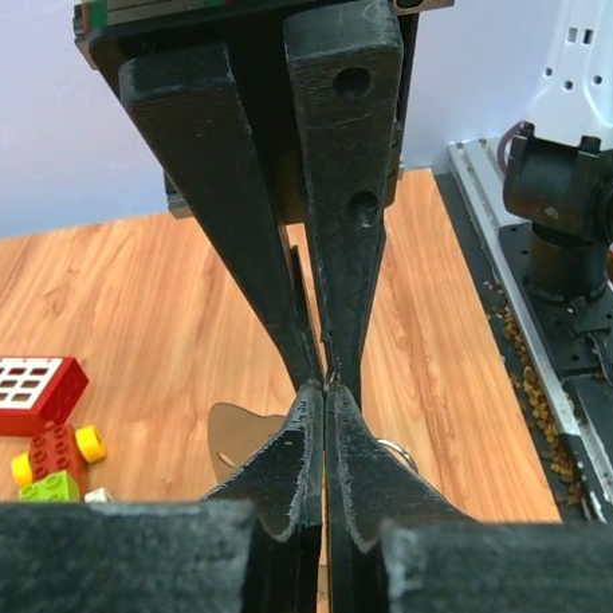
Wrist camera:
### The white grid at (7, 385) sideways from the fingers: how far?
Left: 272 millimeters

